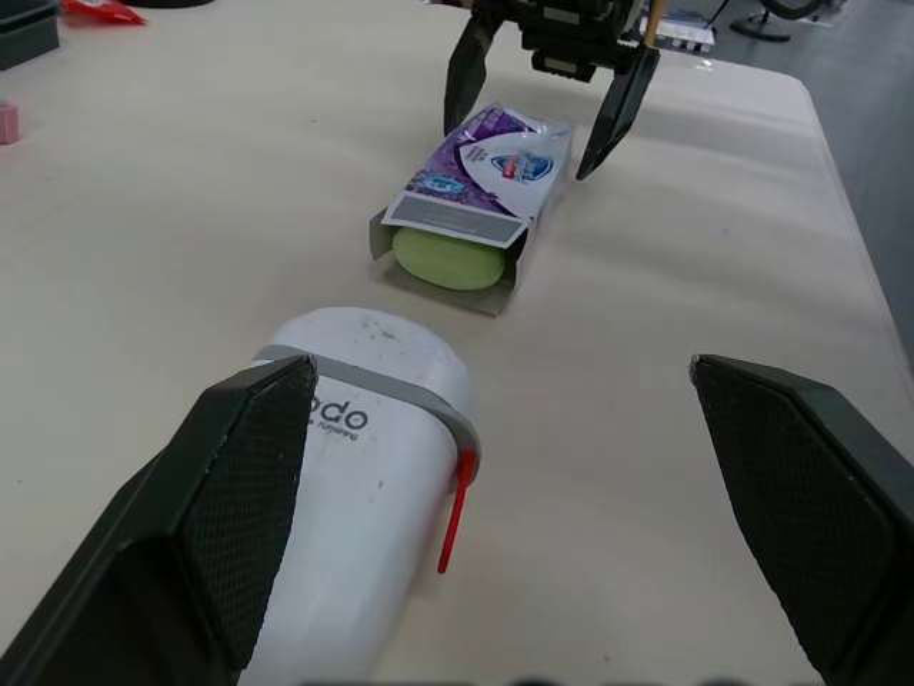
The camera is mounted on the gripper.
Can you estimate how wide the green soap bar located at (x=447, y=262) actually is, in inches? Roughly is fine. I'd estimate 1 in.
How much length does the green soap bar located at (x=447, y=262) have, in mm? About 50 mm.
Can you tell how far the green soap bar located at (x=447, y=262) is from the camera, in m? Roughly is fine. I'd estimate 0.25 m.
